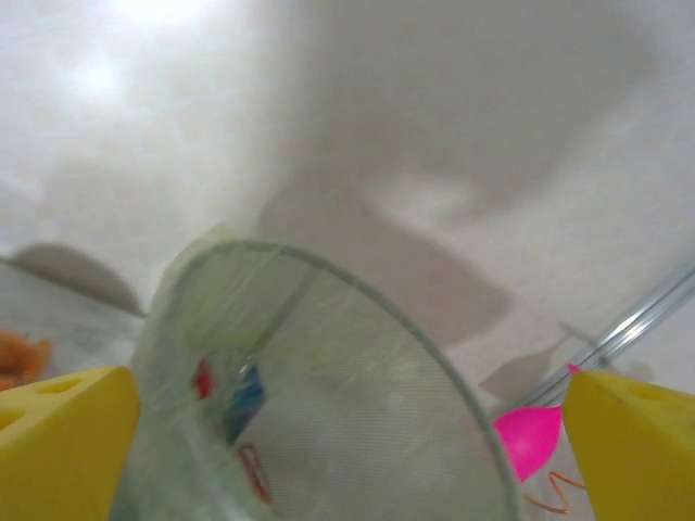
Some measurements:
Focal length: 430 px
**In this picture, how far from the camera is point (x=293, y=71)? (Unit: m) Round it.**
I'd estimate 0.44 meters.

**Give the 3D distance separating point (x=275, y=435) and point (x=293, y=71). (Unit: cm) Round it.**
Close to 38 centimeters.

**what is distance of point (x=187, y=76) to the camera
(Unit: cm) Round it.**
That's 43 centimeters.

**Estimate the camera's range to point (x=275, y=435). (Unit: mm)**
Point (x=275, y=435) sits about 442 millimeters away.

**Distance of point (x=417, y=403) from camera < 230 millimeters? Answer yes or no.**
No

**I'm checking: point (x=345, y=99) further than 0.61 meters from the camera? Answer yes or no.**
No

